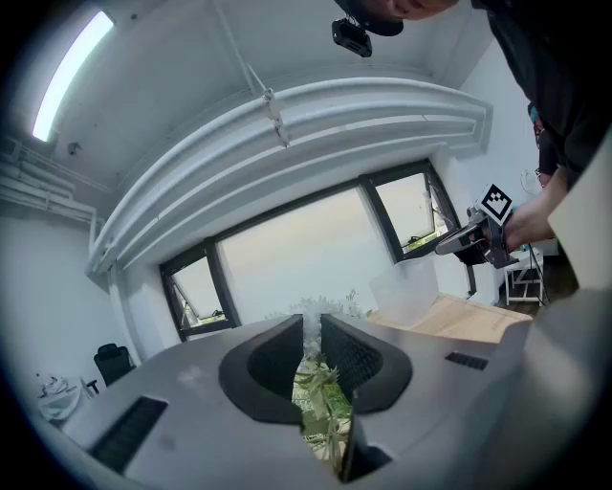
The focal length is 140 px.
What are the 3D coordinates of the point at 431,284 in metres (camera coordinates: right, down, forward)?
(0.643, 0.200, 0.593)

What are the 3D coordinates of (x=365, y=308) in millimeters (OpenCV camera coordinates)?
(552, 585, 1228)

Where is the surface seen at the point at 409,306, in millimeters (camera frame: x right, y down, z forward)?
(507, 299, 591)

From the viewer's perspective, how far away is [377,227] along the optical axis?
1.271 m

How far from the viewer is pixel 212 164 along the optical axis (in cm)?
76.1

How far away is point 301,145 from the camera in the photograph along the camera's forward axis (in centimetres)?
93.5

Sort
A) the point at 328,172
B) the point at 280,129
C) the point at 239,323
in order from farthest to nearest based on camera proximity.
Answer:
the point at 239,323, the point at 328,172, the point at 280,129

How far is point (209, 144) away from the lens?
2.034 feet

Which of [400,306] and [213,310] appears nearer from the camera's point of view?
[400,306]

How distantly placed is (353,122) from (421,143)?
0.754 m

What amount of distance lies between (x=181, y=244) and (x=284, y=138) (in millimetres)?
1347

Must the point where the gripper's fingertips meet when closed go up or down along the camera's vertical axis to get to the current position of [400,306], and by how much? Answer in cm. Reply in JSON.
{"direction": "down", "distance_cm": 25.4}

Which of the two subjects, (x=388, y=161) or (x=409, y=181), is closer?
(x=388, y=161)

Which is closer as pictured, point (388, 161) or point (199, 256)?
point (388, 161)

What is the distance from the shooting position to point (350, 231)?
1.298 meters

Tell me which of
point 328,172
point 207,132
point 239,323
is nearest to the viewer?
point 207,132

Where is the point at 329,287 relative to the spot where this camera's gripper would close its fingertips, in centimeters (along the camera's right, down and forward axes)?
(20.3, 32.9, 117.1)

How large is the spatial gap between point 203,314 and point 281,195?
5.415 ft

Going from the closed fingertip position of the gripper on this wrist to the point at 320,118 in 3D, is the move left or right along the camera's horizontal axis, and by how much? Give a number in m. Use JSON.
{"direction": "right", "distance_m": 0.082}

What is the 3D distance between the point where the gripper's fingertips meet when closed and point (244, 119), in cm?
90.5

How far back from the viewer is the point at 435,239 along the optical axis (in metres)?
1.146

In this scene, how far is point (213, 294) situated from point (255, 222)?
0.961 metres

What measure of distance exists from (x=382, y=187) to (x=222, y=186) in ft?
4.944

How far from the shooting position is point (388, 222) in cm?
118.0

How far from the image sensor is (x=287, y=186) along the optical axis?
1.025m

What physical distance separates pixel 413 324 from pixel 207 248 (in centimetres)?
176.8

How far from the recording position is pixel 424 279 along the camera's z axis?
1.961 ft
